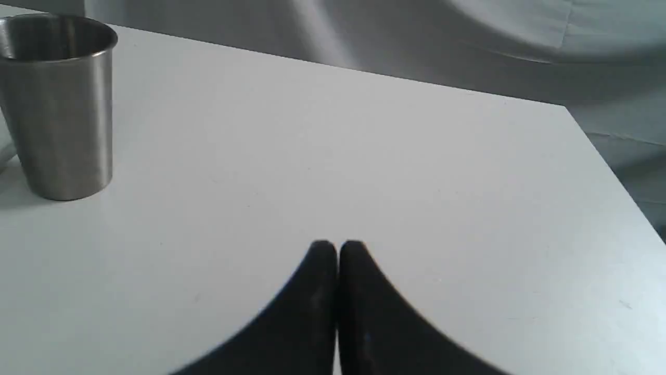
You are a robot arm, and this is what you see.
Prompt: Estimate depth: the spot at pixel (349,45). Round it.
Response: 1.5 m

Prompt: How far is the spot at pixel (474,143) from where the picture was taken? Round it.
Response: 0.6 m

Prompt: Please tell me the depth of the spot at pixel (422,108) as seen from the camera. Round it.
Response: 0.6 m

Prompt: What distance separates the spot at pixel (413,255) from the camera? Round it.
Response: 0.4 m

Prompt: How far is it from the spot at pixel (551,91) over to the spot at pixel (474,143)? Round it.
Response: 1.1 m

